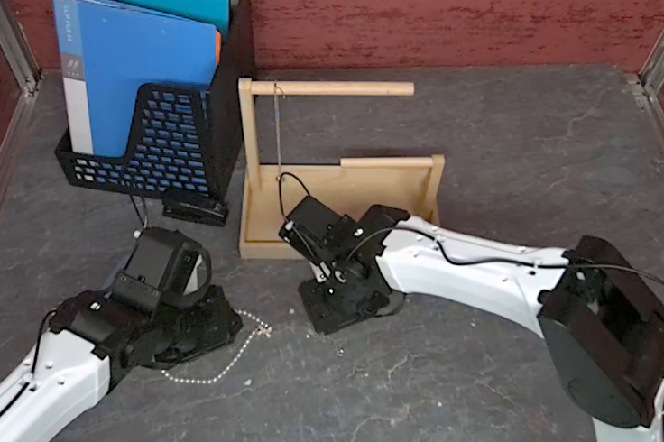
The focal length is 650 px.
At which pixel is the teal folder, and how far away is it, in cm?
(193, 4), 93.1 cm
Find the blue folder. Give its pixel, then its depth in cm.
(108, 50), 90.2 cm
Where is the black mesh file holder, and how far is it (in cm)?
(189, 149), 94.2 cm
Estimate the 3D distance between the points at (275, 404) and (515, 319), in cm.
42.3
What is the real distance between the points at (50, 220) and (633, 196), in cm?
94.3
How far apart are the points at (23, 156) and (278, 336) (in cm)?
56.6
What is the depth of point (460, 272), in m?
0.573
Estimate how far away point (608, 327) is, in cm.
53.5
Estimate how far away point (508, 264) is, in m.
0.555
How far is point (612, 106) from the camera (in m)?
1.201
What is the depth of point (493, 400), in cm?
86.4
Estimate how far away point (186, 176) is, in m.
0.995
